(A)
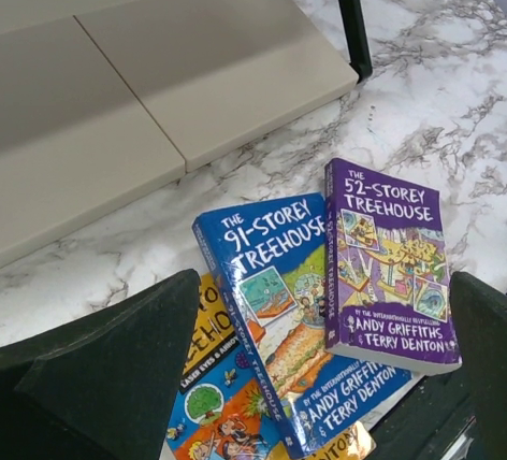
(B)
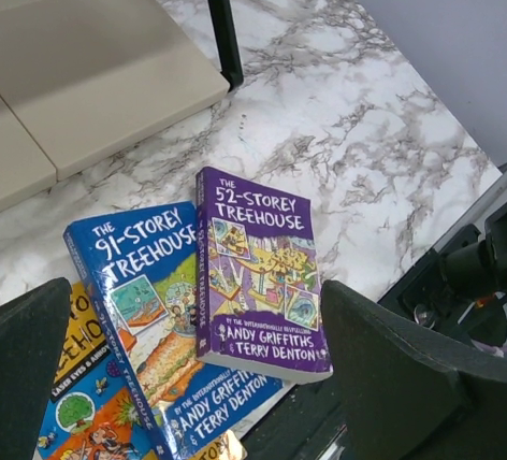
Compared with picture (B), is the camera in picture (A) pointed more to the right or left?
left
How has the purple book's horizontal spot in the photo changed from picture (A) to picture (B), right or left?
left
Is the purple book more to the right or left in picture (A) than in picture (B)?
right
